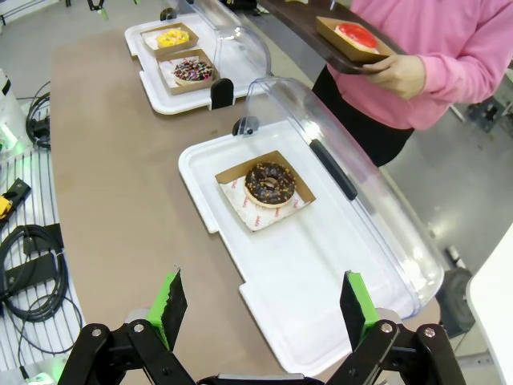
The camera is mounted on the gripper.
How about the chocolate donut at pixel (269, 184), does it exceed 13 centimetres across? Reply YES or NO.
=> NO
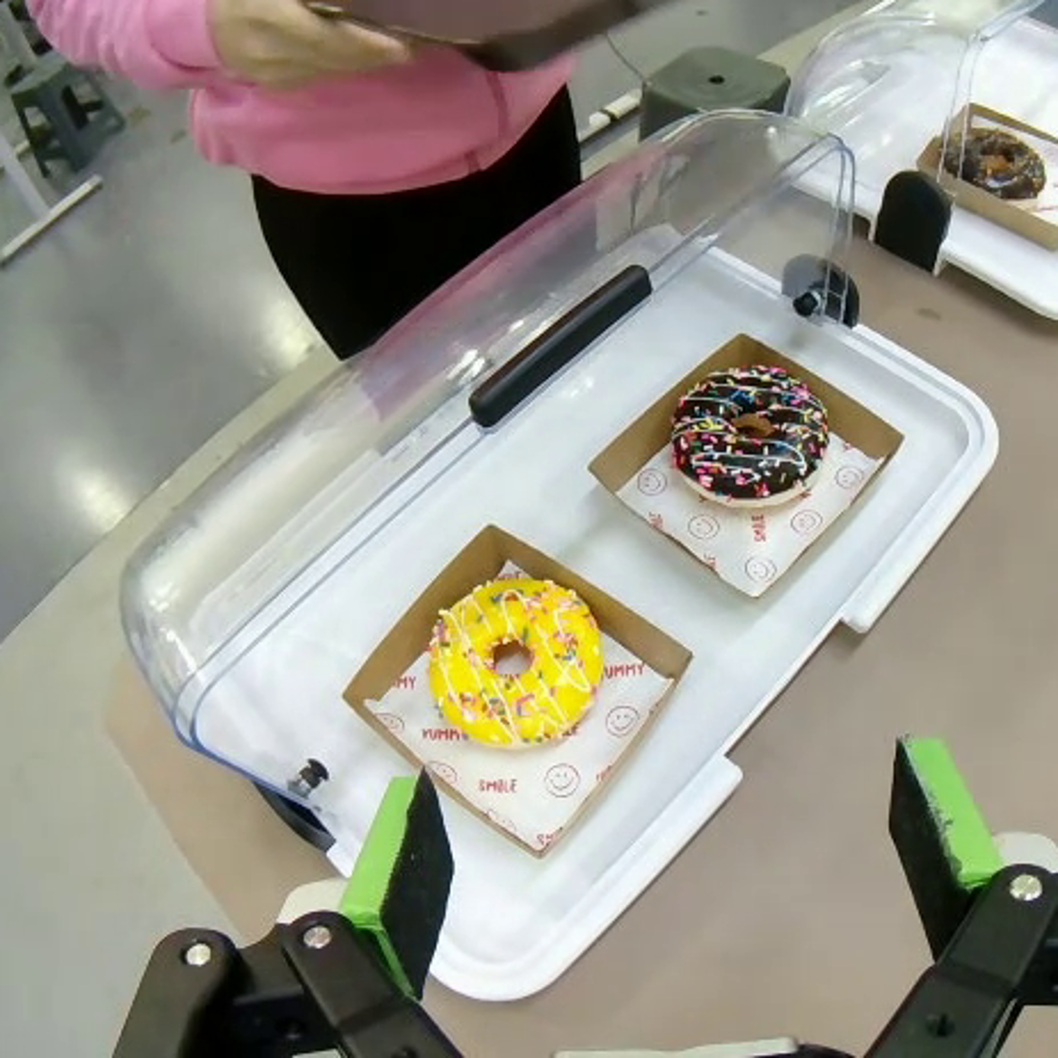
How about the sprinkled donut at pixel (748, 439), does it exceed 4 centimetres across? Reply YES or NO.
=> YES
